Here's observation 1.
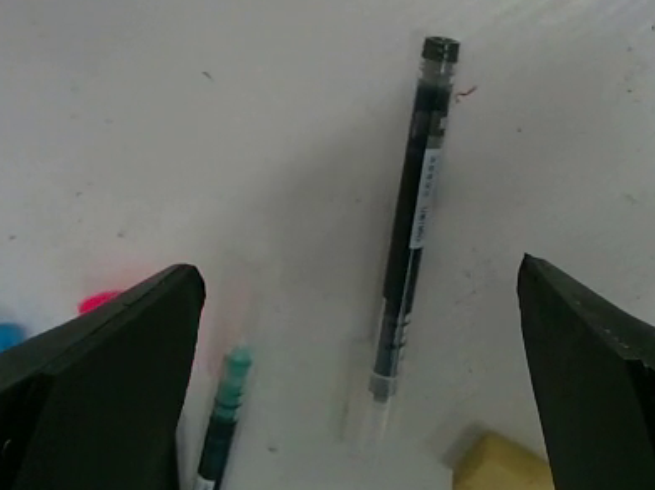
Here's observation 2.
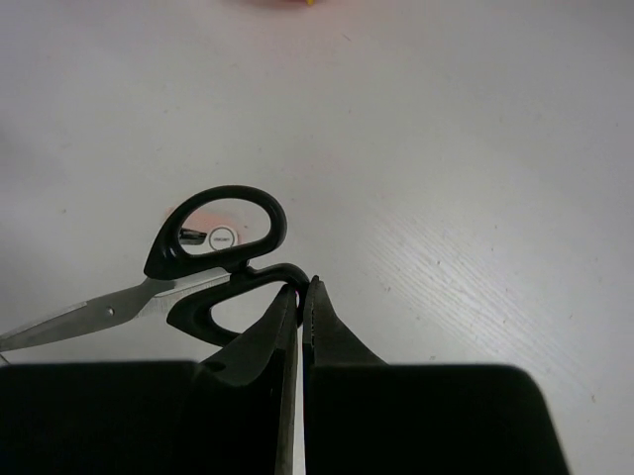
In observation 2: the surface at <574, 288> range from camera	0.35 m
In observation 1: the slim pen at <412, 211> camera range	0.18 m
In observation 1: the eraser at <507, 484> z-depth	0.22 m
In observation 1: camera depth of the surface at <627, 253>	0.18 m
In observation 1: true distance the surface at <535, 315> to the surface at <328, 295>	0.09 m
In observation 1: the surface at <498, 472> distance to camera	0.21 m
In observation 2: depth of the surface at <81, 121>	0.36 m
